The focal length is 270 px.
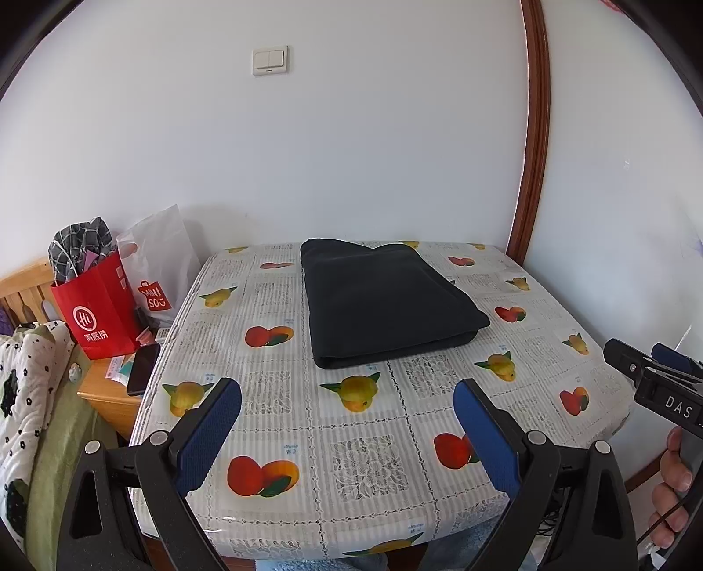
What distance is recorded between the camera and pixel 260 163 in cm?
60.1

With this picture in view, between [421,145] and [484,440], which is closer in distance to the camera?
[484,440]

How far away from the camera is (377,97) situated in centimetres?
53.1

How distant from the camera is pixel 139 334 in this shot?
2.020ft

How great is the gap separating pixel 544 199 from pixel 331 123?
0.703m

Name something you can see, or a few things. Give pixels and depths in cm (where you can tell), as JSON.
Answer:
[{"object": "black garment", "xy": [386, 303]}, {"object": "table", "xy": [440, 483], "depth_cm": 23.7}, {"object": "red bag", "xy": [99, 308]}]

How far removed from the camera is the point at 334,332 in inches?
15.78

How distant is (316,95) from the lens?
516 millimetres

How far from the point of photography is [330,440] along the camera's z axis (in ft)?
0.941

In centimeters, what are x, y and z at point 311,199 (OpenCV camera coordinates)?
(-9.4, -27.8, 67.5)

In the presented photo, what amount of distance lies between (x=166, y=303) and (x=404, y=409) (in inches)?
26.00

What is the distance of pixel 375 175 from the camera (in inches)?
25.84

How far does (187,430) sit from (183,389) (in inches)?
13.23

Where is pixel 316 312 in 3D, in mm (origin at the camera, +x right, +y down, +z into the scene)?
(-50, 15, 440)

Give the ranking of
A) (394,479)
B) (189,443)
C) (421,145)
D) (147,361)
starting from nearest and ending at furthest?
(189,443), (394,479), (147,361), (421,145)

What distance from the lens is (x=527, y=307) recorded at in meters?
0.512

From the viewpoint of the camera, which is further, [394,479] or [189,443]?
[394,479]

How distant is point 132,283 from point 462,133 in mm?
1013
